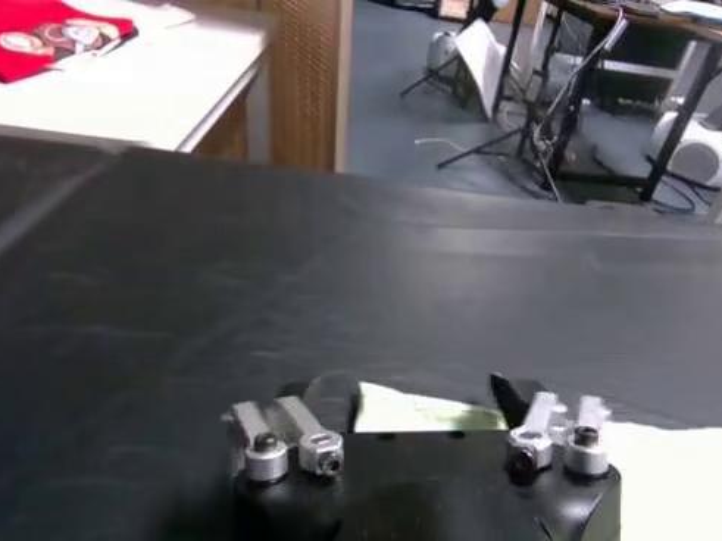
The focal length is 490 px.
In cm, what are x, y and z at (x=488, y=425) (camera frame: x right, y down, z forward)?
(5.6, 6.8, 20.9)

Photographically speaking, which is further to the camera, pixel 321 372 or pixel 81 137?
pixel 81 137

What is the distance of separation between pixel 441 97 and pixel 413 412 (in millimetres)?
3143

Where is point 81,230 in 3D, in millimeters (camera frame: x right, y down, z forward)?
(-169, -24, 303)

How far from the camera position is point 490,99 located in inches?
111.98

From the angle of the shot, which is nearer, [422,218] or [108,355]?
[108,355]

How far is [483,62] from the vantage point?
9.234 feet

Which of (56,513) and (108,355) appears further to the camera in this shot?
(108,355)

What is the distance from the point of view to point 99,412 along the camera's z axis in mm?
206

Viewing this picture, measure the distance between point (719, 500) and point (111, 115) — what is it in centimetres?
51.8

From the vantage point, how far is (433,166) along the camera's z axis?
7.437ft

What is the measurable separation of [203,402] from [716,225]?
1.344 ft

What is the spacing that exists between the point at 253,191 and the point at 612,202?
2173 millimetres

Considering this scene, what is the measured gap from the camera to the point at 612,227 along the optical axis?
36.2cm

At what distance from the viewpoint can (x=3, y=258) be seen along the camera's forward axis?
0.276 m

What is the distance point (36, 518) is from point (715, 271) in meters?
0.406

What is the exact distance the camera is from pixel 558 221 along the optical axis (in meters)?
0.362

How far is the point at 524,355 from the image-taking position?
0.825ft

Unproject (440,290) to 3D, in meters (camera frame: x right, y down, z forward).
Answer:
(0.048, 0.012, 0.287)

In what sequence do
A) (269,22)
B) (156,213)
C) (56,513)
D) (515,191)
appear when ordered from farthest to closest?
1. (515,191)
2. (269,22)
3. (156,213)
4. (56,513)

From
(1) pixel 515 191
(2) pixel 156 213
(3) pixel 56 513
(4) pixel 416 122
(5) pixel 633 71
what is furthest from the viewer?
(5) pixel 633 71

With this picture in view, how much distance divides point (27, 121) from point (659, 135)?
2817 mm

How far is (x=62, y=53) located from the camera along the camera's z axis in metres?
0.513
